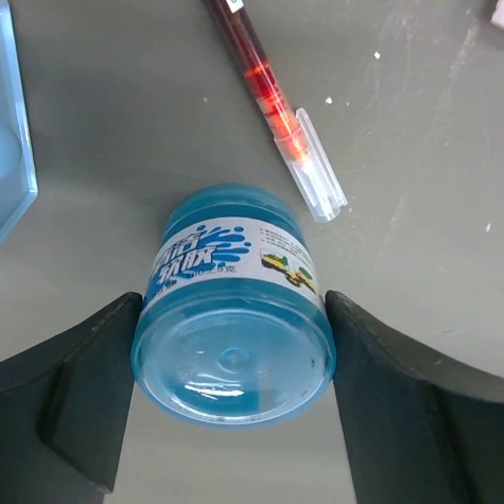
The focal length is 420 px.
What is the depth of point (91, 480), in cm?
9.8
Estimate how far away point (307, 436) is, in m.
0.275
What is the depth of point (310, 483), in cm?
31.1
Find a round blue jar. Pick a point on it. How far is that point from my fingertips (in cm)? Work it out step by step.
Where the fingertips would meet: pixel (233, 303), depth ~ 14.9 cm
Round blue jar: pixel (236, 349), depth ~ 12.0 cm
Forward = object depth - fingertip depth = 12.0 - 14.9 = -2.9 cm
Right of the fingertips ~ 0.1 cm
Down from the fingertips ~ 1.0 cm
Distance = sqrt(forward**2 + right**2 + down**2) = sqrt((-2.9)**2 + 0.1**2 + 1.0**2) = 3.1 cm
